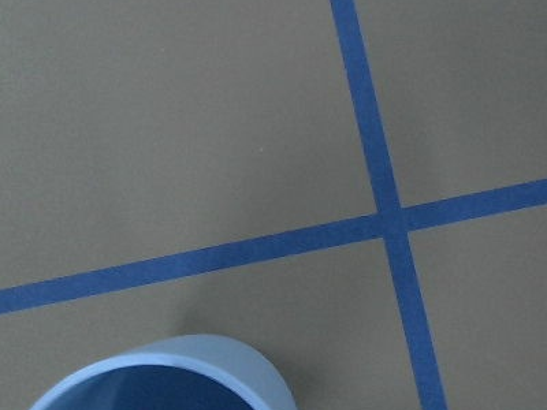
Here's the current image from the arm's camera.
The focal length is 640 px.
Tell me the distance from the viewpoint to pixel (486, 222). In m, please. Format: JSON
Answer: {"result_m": 0.259}
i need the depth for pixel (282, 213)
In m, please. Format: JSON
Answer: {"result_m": 0.266}
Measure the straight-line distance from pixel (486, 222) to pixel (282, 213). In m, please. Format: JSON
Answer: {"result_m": 0.083}
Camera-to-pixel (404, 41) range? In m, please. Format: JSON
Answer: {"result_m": 0.264}
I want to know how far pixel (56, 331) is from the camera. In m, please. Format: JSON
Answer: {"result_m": 0.271}
